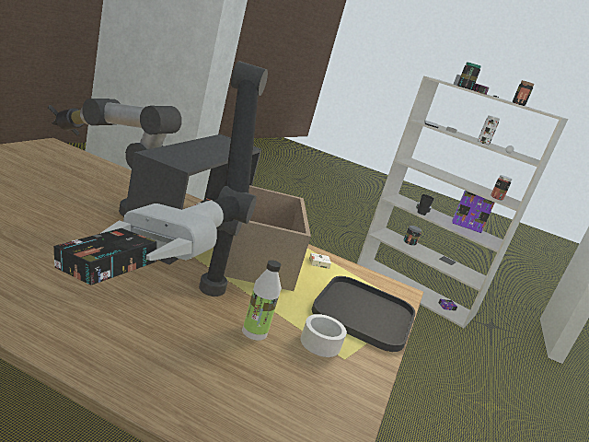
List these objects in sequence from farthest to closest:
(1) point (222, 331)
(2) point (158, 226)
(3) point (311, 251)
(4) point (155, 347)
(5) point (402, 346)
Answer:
(3) point (311, 251) > (5) point (402, 346) > (1) point (222, 331) > (4) point (155, 347) > (2) point (158, 226)

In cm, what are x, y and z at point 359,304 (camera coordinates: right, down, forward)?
(18.2, 23.4, 138.6)

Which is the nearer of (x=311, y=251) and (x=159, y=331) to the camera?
(x=159, y=331)

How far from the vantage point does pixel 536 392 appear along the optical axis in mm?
2360

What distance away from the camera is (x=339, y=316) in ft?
4.251

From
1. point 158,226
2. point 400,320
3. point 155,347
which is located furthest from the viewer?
point 400,320

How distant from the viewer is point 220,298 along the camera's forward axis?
1.227 meters

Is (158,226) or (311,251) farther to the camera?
(311,251)

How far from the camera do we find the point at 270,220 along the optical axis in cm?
158.7

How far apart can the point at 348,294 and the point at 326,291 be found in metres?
0.074

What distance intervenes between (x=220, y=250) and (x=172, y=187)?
0.207 meters

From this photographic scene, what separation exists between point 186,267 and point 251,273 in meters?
0.175

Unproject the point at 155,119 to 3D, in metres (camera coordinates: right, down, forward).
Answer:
(-0.384, -0.282, 1.370)

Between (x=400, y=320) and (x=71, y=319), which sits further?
(x=400, y=320)

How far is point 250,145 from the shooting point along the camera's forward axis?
0.895 m

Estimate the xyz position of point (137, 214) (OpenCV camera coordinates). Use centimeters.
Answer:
(-22.1, -1.0, 69.7)

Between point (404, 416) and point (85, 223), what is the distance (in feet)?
4.565

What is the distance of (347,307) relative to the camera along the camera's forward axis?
1.353m

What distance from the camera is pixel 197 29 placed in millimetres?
2702

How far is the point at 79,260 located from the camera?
0.561 m

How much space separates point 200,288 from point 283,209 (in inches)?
17.64

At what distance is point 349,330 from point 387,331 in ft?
0.409

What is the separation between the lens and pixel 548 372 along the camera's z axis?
256.7 centimetres
